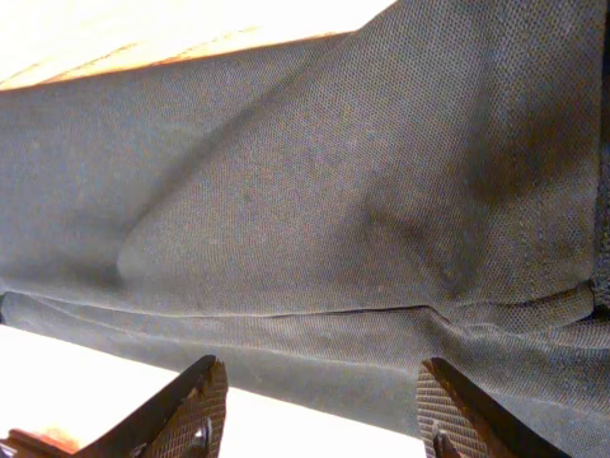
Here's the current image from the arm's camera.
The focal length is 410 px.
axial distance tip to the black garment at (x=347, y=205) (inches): 2.6
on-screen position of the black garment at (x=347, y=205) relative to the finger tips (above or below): above
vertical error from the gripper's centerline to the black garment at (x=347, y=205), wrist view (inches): up 0.7
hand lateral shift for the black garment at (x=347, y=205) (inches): right 0.4
